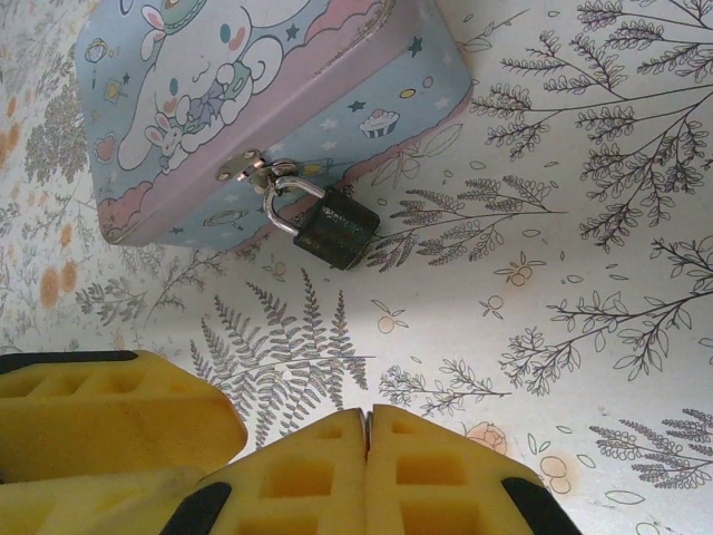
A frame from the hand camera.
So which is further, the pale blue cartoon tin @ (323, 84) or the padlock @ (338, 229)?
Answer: The padlock.
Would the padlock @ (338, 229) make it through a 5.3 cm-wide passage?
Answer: Yep.
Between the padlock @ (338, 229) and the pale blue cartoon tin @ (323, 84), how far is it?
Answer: 69 mm.
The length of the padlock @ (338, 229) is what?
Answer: 51 mm.
